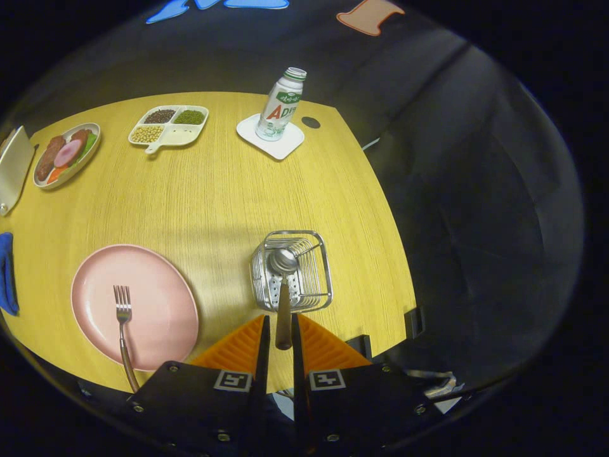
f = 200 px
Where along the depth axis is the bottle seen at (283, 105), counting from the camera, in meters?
Approximately 0.307 m
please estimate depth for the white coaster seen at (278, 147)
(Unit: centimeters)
Approximately 40.3 cm
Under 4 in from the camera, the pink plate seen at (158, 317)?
Nope
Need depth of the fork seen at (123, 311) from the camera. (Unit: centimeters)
Approximately 16.6 cm
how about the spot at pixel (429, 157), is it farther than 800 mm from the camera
Nope
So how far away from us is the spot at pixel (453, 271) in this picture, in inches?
Approximately 18.6 in
